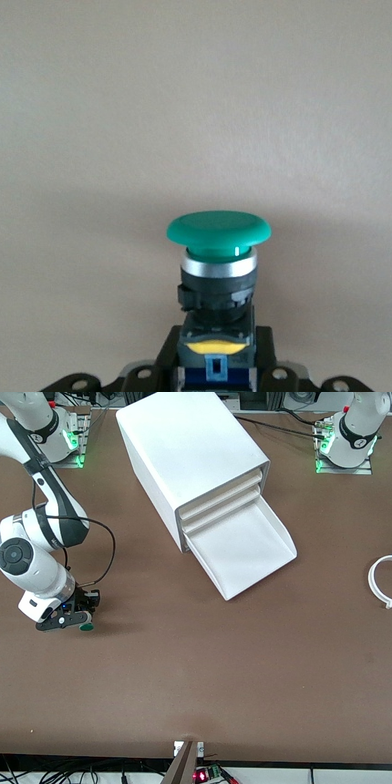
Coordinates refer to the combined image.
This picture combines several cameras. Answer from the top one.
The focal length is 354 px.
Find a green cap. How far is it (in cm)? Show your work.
Pixel: (219, 231)
Opposite edges: (167, 234), (271, 234)
Span in pixels = 271 - 167 = 104 px
Physical span ≈ 3.9 cm
Depth = focal length · physical span / span in pixels = 354 · 3.9 / 104 = 13.3 cm
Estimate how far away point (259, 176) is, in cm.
23.8
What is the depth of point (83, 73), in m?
0.238
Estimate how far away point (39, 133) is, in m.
0.244
